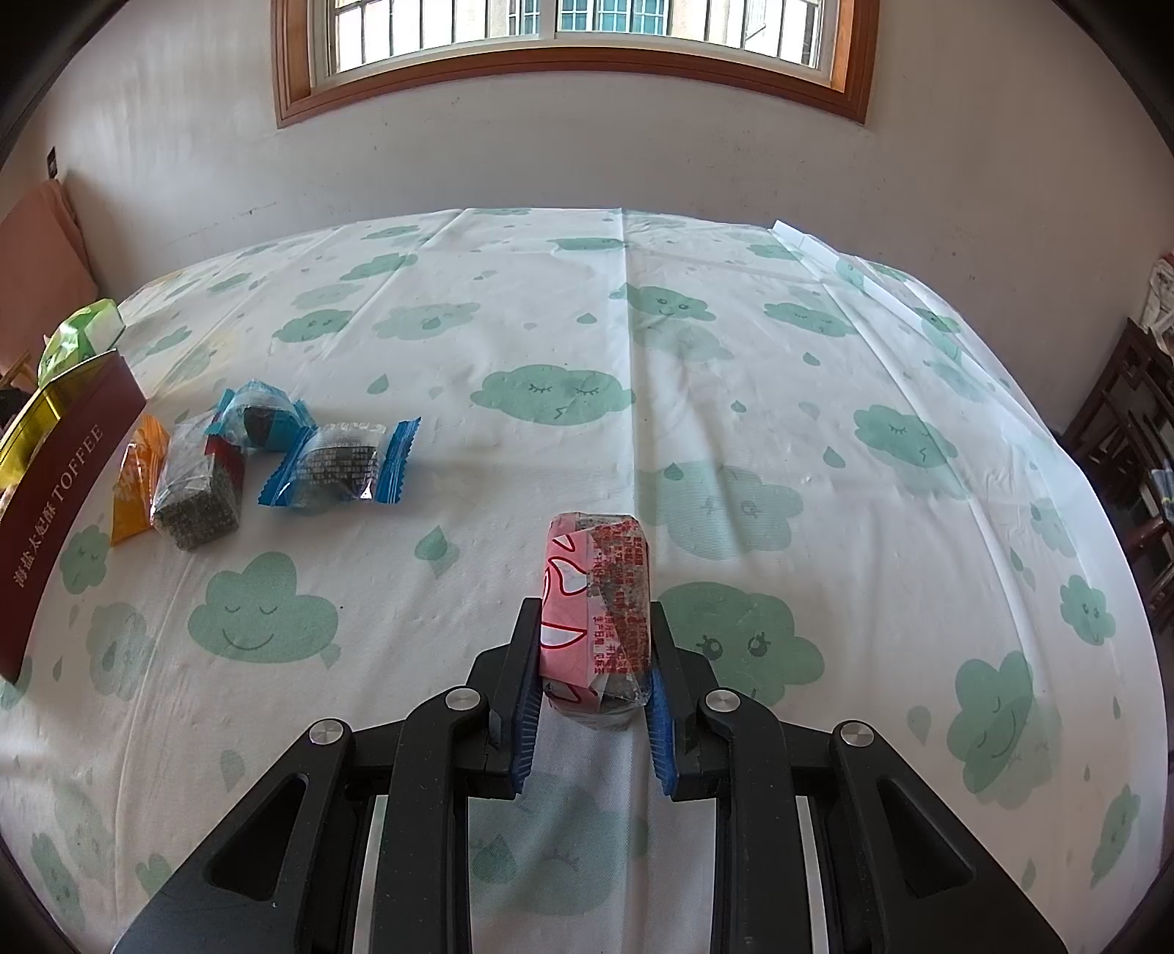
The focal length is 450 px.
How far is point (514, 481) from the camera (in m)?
0.165
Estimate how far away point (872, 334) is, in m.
0.270
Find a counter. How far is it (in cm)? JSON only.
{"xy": [734, 352], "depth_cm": 23.2}
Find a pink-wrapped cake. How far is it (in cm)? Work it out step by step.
Location: (599, 601)
Edges: (541, 614), (648, 618)
Size in the image = √((648 - 541)² + (618 - 614)²) = 107 px
True size ≈ 2.5 cm
Depth = focal length · true size / size in the image = 450 · 2.5 / 107 = 10.5 cm
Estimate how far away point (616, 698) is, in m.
0.093
